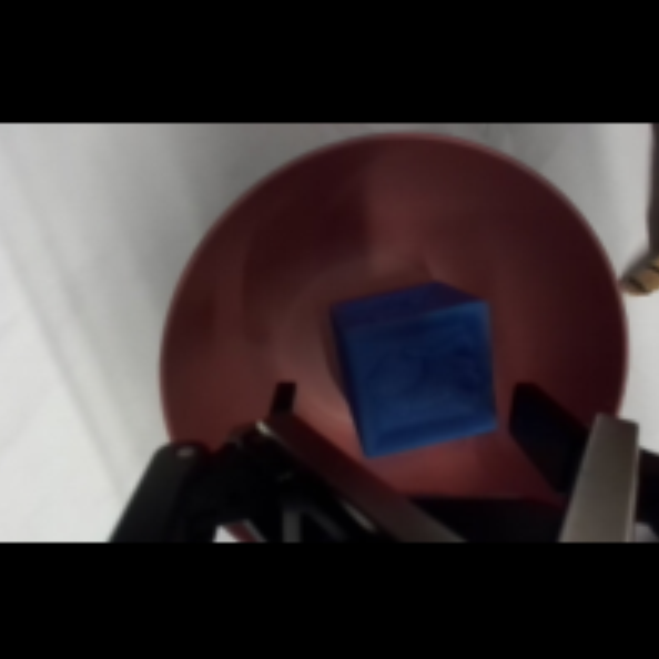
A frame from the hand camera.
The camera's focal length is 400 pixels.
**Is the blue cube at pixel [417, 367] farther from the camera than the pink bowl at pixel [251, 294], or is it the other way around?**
the pink bowl

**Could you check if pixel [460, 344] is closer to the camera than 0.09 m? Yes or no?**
no

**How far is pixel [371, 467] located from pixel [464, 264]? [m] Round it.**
about 0.11 m

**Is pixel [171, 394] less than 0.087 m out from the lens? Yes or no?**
no

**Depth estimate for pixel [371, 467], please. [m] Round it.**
about 0.21 m

